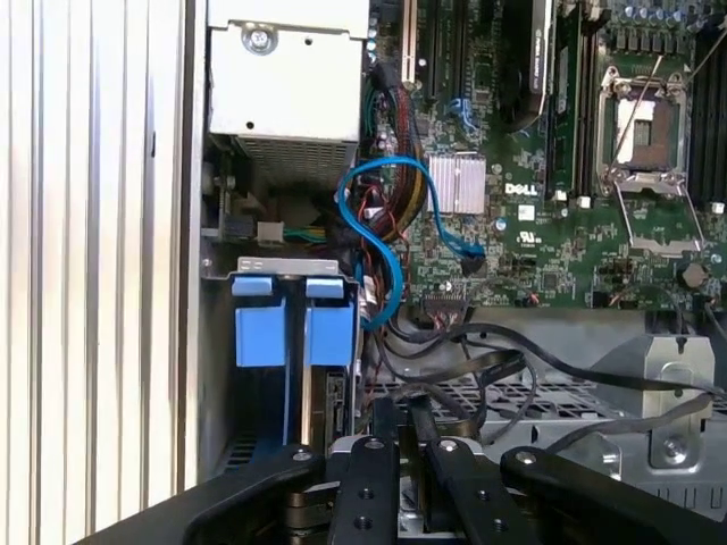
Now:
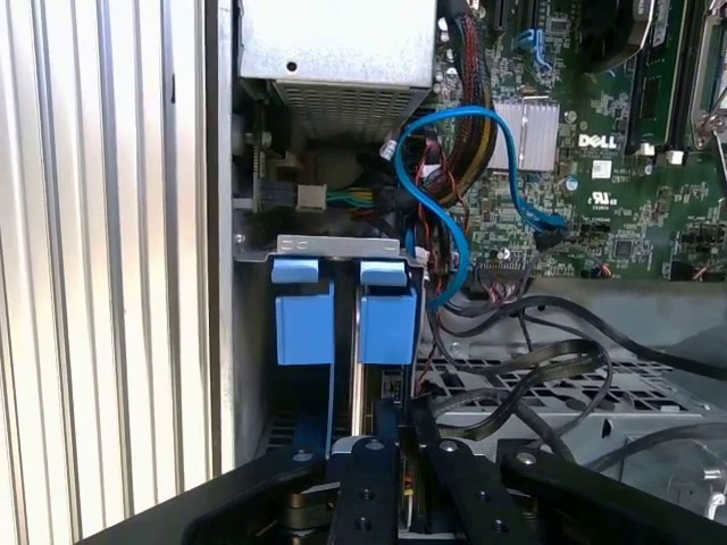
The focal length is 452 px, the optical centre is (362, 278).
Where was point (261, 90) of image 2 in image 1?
[227, 143]
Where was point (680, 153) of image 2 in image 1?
[588, 199]
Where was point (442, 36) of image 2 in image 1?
[384, 104]
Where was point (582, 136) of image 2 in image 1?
[507, 185]
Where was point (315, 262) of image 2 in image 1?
[269, 279]
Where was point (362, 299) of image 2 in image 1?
[308, 309]
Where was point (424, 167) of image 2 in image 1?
[368, 208]
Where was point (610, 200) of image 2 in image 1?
[535, 239]
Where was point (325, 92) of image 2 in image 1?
[278, 145]
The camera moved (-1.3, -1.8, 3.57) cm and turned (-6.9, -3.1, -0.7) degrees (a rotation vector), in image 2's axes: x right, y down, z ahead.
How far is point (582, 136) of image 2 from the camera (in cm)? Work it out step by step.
Match in image 1: (507, 185)
Lens distortion: small
Corrected for the turn = (507, 185) rotated by (6.9, 3.1, 0.7) degrees = (541, 126)
Disparity in x = 541 - 582 = -41 px
Pixels from centre = 541 - 362 = 179 px
Depth = (focal length × move right - pixels from centre × move ahead) / disparity = (452 × (-1.3) - 179 × 3.57) / (-41) = (-587.6 - 639.03) / (-41) = -1226.63 / (-41) = 29.9 cm
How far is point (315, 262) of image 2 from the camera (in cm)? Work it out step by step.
Match in image 1: (269, 279)
Lens distortion: small
Corrected for the turn = (269, 279) rotated by (6.9, 3.1, 0.7) degrees = (294, 224)
Disparity in y = 224 - 262 = -38 px
Pixels from centre = 224 - 278 = -54 px
Depth = (focal length × move down - pixels from centre × move ahead) / disparity = (452 × (-1.8) - (-54) × 3.57) / (-38) = (-813.6 - (-192.78)) / (-38) = -620.82 / (-38) = 16.3 cm
